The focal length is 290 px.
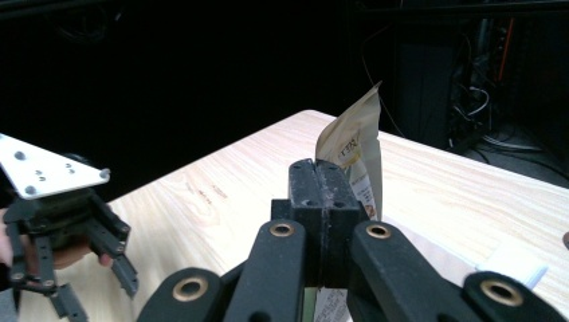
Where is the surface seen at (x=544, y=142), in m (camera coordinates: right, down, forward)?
(1.189, -0.083, 1.325)

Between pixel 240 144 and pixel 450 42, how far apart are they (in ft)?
3.211

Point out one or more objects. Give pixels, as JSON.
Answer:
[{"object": "pouch", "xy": [356, 144]}]

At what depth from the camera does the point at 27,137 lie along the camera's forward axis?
0.850 meters

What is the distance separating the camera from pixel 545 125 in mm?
1350

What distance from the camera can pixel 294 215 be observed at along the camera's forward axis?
0.082 meters

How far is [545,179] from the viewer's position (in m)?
1.268

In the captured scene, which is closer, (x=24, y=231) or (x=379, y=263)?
(x=379, y=263)

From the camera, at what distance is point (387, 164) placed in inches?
18.51

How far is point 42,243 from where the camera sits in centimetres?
25.8

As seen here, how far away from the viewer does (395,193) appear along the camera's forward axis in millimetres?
408

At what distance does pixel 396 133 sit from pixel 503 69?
0.634m

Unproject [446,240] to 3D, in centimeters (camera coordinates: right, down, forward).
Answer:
(18.3, 9.0, 32.8)

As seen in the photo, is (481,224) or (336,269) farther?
(481,224)

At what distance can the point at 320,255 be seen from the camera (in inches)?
3.25

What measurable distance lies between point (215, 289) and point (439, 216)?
0.371m

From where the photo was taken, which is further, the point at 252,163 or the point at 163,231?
the point at 252,163

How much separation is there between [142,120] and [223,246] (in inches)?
30.56
